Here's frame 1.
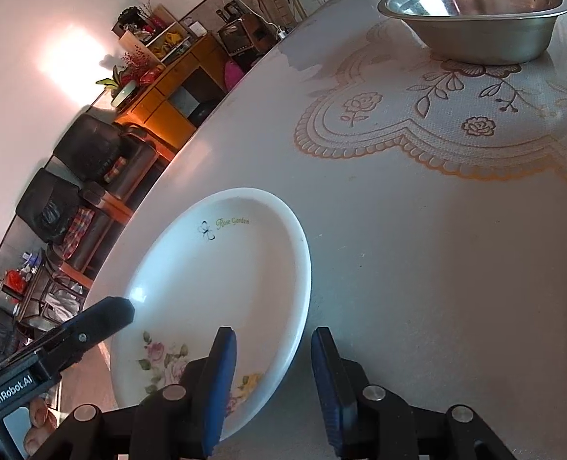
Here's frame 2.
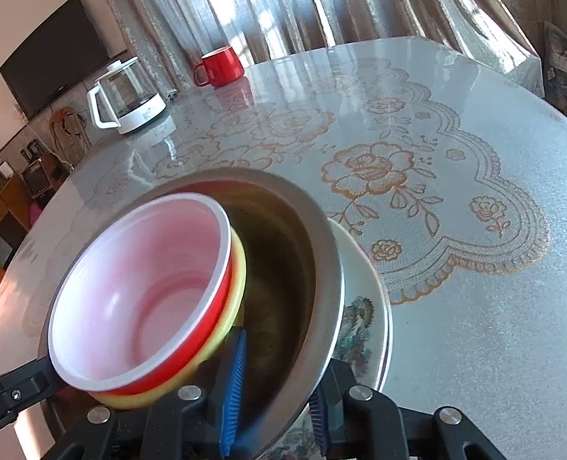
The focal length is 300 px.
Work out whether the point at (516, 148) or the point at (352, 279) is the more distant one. the point at (516, 148)
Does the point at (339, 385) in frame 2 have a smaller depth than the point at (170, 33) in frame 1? yes
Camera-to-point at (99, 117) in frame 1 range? roughly 2.38 m
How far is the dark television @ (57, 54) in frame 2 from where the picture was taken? roughly 1.43 m
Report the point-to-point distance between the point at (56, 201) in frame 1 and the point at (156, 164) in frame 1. roughly 0.99 m
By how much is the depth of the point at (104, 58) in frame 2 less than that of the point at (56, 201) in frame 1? 0.52 m
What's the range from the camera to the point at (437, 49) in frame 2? roughly 0.53 m
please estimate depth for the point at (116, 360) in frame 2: roughly 0.14 m
